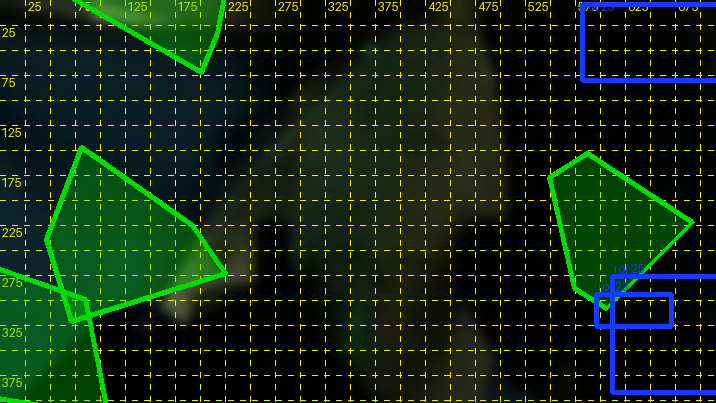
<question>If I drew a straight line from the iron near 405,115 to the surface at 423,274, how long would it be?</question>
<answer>About 4.0 cm.</answer>
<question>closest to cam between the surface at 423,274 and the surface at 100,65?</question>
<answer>Should be the surface at 423,274.</answer>
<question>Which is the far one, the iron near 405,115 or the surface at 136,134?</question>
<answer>The surface at 136,134 is further.</answer>
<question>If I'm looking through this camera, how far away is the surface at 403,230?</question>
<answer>It's roughly 16.7 cm from the lens.</answer>
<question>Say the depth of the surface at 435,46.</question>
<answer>Depth: 18.8 cm.</answer>
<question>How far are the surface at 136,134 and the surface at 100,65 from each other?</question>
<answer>They're about 2.6 cm apart.</answer>
